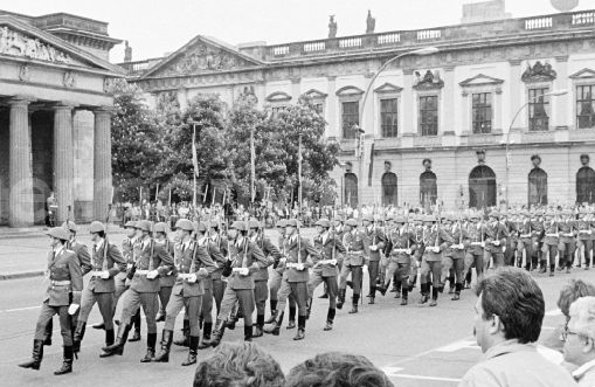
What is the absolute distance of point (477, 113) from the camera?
225 ft

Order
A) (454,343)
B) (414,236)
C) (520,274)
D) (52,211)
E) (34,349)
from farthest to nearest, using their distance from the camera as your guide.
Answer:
(52,211) > (414,236) > (454,343) > (34,349) > (520,274)

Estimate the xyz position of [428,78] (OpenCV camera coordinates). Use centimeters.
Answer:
(962, -844, 6972)

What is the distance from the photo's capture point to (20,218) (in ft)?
149

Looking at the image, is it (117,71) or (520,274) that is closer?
(520,274)

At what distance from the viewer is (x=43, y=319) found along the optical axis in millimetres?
11536

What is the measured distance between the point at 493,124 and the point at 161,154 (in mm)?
26854

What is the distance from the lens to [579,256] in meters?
34.3

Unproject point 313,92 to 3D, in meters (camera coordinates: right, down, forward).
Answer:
(1.24, -7.82, 72.93)

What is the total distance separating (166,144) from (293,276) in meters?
37.9

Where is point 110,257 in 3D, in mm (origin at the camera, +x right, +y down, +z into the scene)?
(-2787, 957, 13703)

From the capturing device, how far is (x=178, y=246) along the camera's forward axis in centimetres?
1408

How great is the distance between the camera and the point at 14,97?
1699 inches

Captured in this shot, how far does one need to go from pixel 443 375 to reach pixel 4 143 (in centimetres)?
4055

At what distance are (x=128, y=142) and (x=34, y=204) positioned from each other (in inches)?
282

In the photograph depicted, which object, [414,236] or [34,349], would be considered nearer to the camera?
[34,349]

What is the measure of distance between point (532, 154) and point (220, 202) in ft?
86.7

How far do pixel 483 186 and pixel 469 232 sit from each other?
45.6 metres

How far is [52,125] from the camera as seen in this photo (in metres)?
50.2

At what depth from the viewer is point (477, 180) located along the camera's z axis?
226 ft

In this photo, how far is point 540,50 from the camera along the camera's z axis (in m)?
66.1

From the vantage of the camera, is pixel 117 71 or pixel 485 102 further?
pixel 485 102

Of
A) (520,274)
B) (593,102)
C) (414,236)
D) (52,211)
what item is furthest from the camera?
(593,102)
